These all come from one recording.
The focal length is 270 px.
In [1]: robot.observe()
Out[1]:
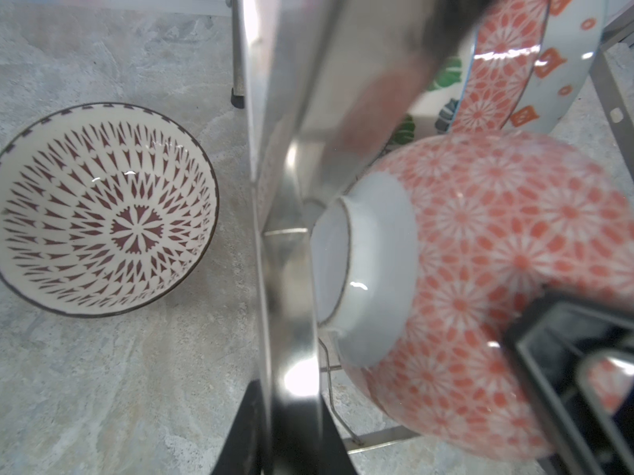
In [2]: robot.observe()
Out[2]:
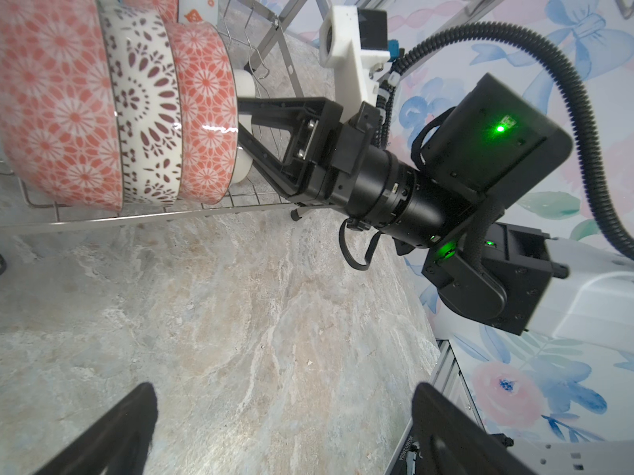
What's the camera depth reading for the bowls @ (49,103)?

I'd say 9.9 centimeters.

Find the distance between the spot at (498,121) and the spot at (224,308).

Around 26.1 centimeters, point to point.

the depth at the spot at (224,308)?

Its depth is about 26.9 centimeters.

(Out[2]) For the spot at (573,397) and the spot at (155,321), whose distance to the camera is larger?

That's the spot at (573,397).

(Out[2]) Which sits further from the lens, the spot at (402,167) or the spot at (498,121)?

That would be the spot at (402,167).

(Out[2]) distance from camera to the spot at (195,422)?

About 21.9 centimeters from the camera.

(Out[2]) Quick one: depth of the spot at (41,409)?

15.3 centimeters.

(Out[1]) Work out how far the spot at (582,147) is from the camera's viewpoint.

Roughly 36.6 centimeters from the viewpoint.

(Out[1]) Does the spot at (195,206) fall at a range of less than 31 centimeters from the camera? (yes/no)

yes

